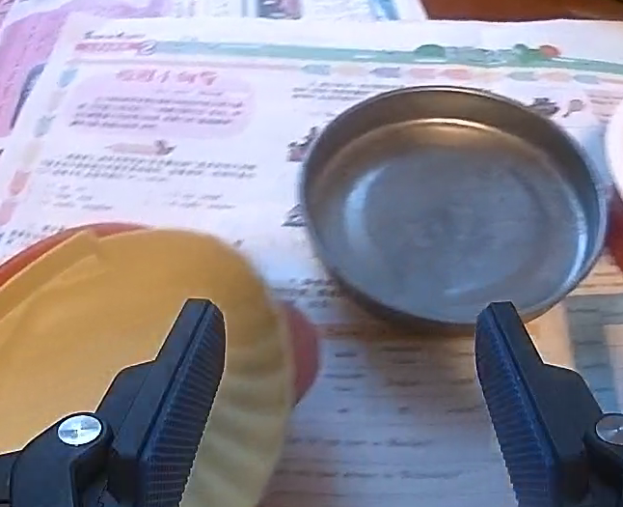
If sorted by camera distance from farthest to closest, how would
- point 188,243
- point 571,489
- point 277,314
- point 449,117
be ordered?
1. point 449,117
2. point 188,243
3. point 277,314
4. point 571,489

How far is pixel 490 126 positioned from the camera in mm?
298

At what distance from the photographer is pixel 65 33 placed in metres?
0.354

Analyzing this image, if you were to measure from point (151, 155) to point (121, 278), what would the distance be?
89 millimetres

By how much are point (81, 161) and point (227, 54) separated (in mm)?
109

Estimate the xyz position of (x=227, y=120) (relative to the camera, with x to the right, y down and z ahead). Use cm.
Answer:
(-4.5, -7.0, 30.9)

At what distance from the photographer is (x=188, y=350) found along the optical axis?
0.107m

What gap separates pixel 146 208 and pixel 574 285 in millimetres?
195

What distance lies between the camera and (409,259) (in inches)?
10.16

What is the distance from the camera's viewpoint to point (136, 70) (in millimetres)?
332

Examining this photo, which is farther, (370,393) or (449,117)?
(449,117)

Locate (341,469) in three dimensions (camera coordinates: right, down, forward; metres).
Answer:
(0.010, 0.079, 0.208)

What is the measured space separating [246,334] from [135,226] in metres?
0.076

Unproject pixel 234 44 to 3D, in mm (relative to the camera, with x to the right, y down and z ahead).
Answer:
(-48, -125, 343)

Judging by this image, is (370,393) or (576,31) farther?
(576,31)

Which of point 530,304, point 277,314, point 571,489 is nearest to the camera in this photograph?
point 571,489

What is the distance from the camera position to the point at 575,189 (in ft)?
0.879

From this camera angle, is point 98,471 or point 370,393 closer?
point 98,471

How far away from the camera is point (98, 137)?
303 millimetres

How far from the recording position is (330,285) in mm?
252

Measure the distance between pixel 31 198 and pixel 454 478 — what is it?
235 mm

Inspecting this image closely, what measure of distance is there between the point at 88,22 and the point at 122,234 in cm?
21.0

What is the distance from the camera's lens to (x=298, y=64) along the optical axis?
334 mm
